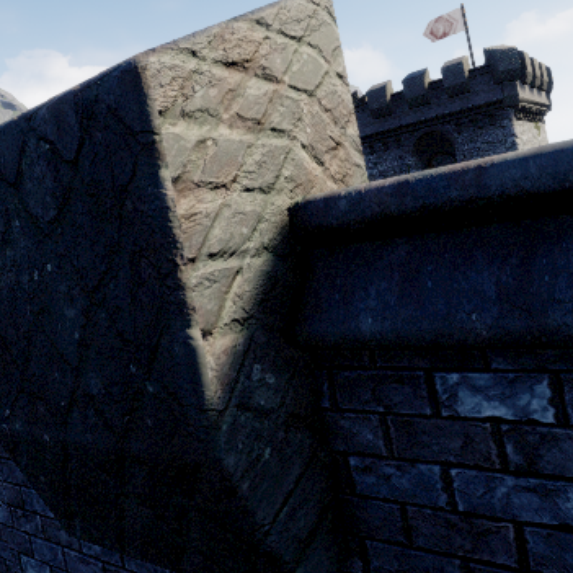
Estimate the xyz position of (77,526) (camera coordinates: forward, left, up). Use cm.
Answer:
(254, 88, -100)

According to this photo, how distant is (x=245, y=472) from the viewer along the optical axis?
1.66 metres

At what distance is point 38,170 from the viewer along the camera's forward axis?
1807mm

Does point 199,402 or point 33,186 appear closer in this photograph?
point 199,402

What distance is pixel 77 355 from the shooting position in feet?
6.16

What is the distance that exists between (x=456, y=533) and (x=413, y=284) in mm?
793

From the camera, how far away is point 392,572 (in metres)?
1.95

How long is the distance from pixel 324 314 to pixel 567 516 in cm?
89

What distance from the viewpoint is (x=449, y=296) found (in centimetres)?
152

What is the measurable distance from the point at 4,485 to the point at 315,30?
134 inches

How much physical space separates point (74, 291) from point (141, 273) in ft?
1.20

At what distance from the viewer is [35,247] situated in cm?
191

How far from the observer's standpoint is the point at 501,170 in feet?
4.60

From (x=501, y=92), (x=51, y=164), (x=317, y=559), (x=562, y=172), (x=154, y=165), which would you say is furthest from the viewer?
(x=501, y=92)

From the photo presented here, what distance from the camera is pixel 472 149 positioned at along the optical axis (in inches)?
1155

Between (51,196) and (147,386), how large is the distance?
71 centimetres

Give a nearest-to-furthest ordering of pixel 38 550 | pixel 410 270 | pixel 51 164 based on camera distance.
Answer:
pixel 410 270
pixel 51 164
pixel 38 550

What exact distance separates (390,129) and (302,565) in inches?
1273

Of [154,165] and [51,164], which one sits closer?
[154,165]

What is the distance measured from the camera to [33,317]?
2.01 m

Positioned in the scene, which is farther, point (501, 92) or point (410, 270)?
point (501, 92)

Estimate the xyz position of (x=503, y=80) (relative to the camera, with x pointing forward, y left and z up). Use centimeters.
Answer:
(2664, -1206, 1140)

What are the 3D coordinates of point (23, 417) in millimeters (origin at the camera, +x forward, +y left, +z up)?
(2193, 993, -470)
